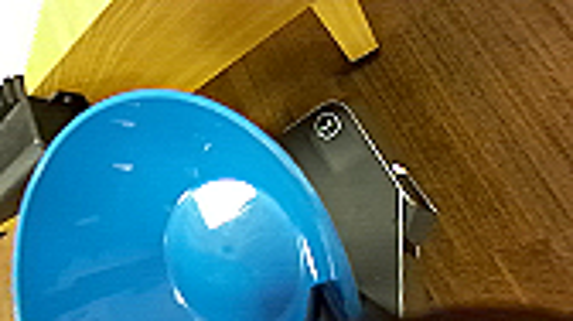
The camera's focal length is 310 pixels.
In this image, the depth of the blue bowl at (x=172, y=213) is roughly 8.0 in.
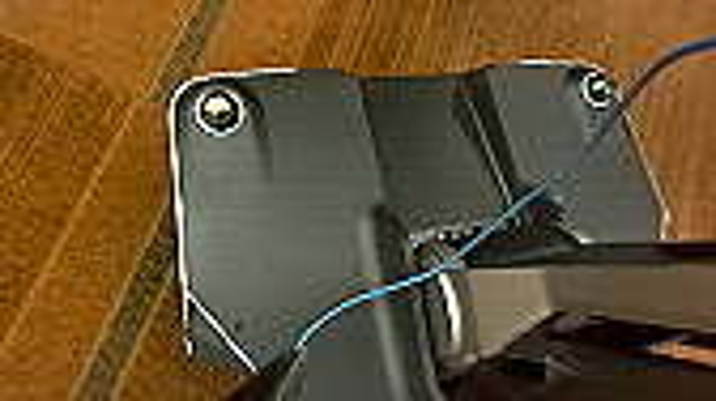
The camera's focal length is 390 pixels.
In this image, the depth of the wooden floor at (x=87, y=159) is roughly 25.8 in.
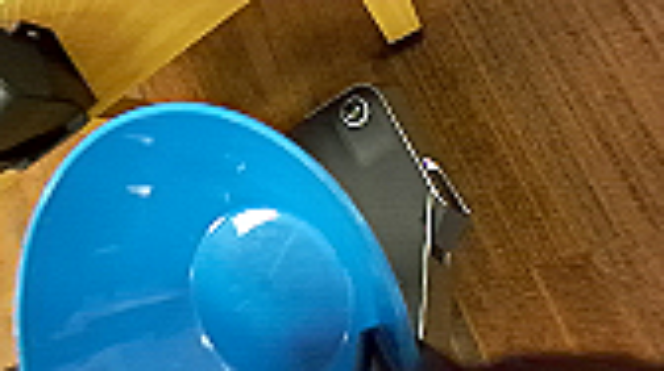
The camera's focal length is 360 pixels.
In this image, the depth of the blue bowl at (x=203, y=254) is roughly 8.0 in.
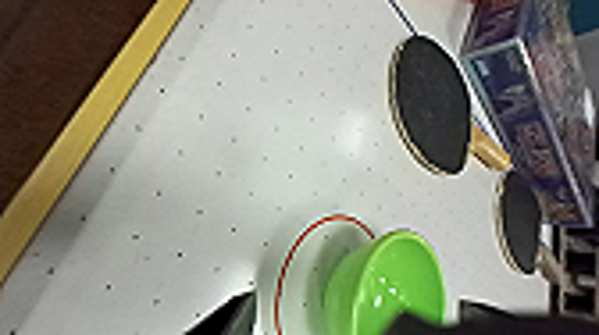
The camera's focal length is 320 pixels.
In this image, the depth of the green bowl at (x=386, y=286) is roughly 10.7 in.
